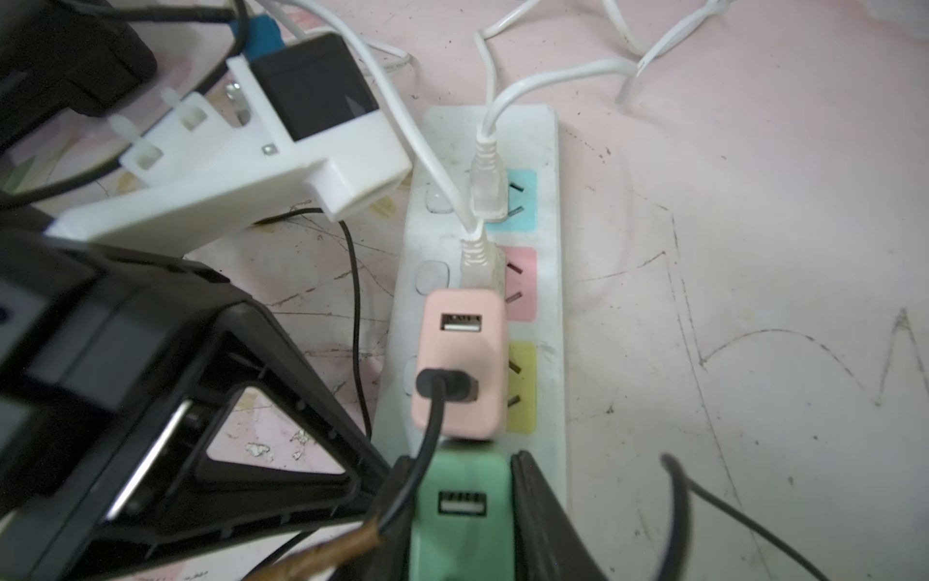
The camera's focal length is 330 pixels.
Once the picture is rotated 180 degrees, which would have the larger top-origin y pixel value, the white plug @ (488, 174) or the pink adapter @ (462, 333)?
(A) the white plug
(B) the pink adapter
Answer:
(A) the white plug
Stretching a string straight from the camera to each, which of the green adapter @ (462, 547) or the white plug @ (488, 174) needs less string?
(A) the green adapter
(B) the white plug
Answer:
(A) the green adapter
If a robot cleared objects in order of distance from the camera, farthest first, would the white plug @ (488, 174) be cleared before the green adapter @ (462, 547)?
(A) no
(B) yes
Answer:
(B) yes
If a printer prints this photo starting from its bottom edge, which of the pink adapter @ (462, 333) or the green adapter @ (462, 547) gets printed first?
(A) the green adapter
(B) the pink adapter
Answer:
(A) the green adapter
